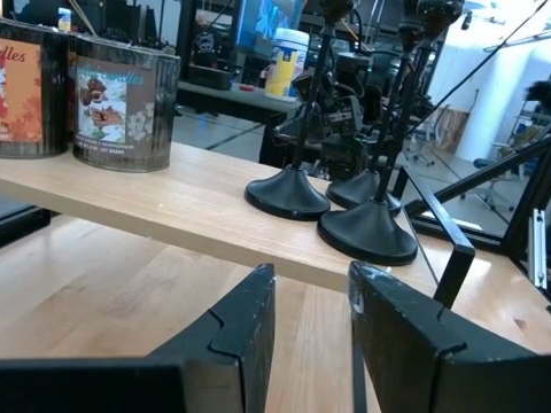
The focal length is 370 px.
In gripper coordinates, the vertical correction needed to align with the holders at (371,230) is 3.6 centimetres down.
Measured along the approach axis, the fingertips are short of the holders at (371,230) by 11.9 centimetres.
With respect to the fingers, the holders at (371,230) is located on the right.
